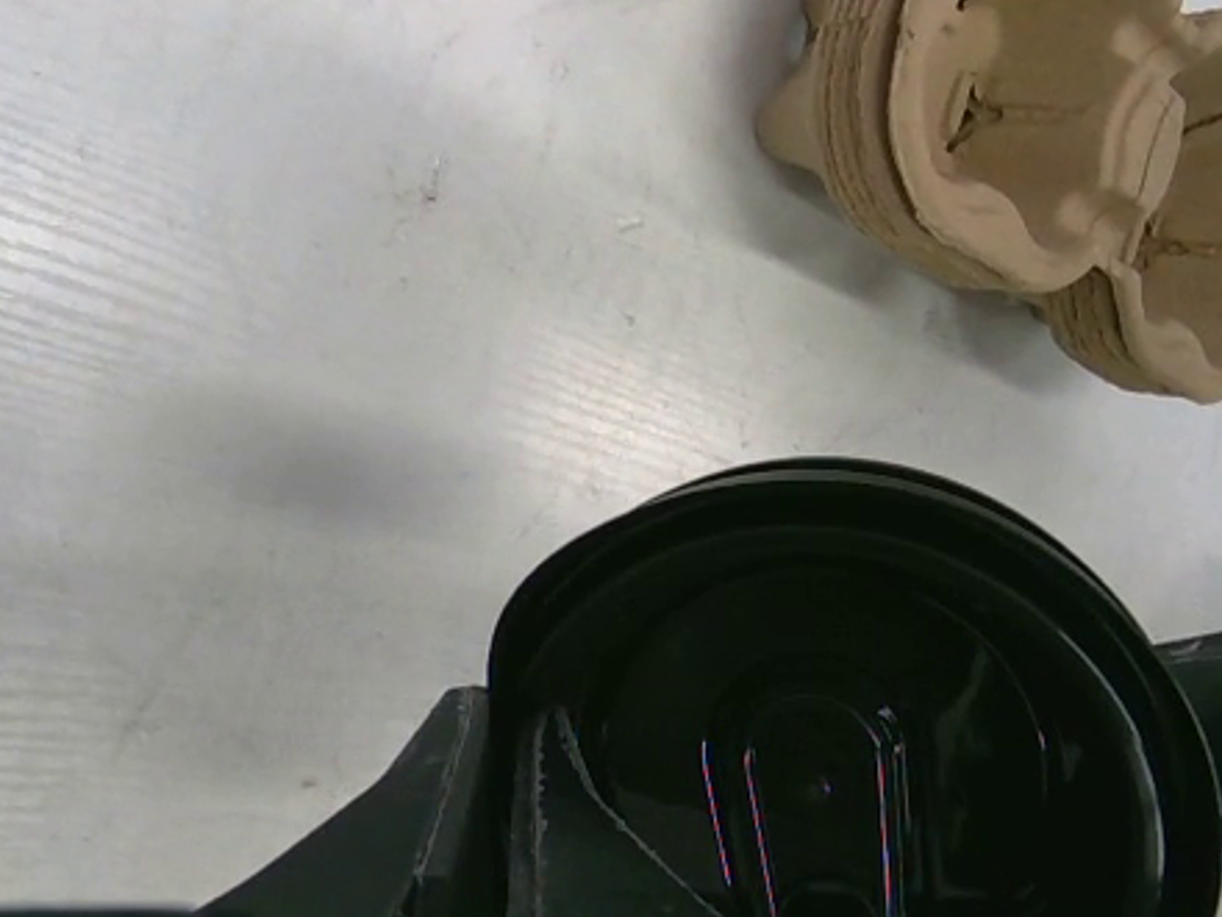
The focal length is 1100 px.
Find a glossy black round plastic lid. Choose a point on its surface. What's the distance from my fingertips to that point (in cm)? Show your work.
Where the fingertips would meet: at (504, 724), depth ≈ 14.9 cm
Glossy black round plastic lid: at (854, 696), depth ≈ 14.8 cm
Ahead = object depth - fingertip depth = 14.8 - 14.9 = -0.1 cm
Right of the fingertips ≈ 4.7 cm
Down from the fingertips ≈ -0.4 cm
Total distance = sqrt(ahead^2 + right^2 + down^2) = sqrt((-0.1)^2 + 4.7^2 + (-0.4)^2) = 4.7 cm
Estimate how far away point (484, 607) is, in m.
0.290
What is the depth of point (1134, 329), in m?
0.313
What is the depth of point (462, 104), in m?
0.254
